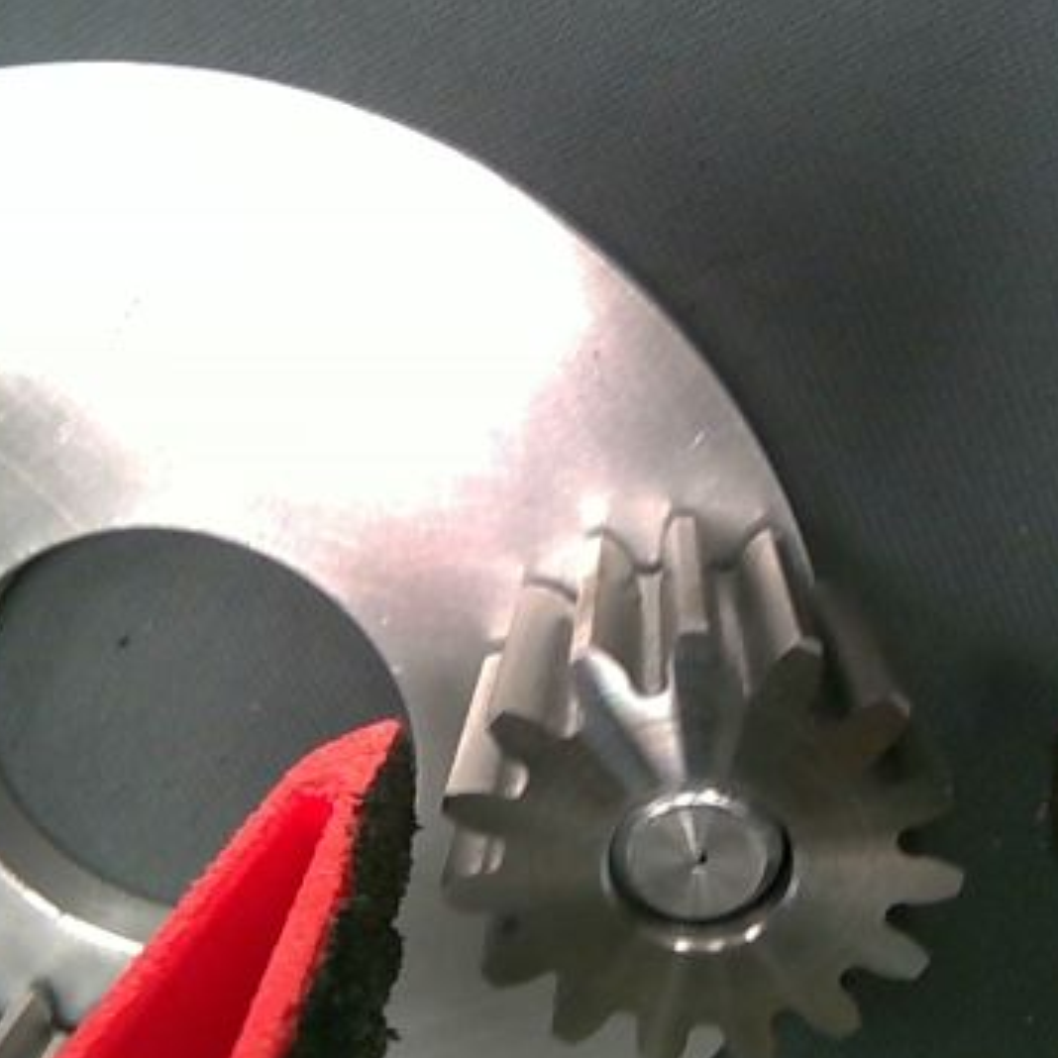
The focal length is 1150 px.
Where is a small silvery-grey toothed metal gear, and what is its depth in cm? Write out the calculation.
Location: (687, 789)
Endpoints: (481, 911), (897, 693)
Span in the image = √((897 − 481)² + (911 − 693)²) = 470 px
Actual span ≈ 3.8 cm
Distance from the camera = focal length × actual span / span in the image = 1150 × 3.8 / 470 = 9.3 cm
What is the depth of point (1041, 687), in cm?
12.4
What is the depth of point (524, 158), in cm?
10.8
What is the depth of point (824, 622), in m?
0.094
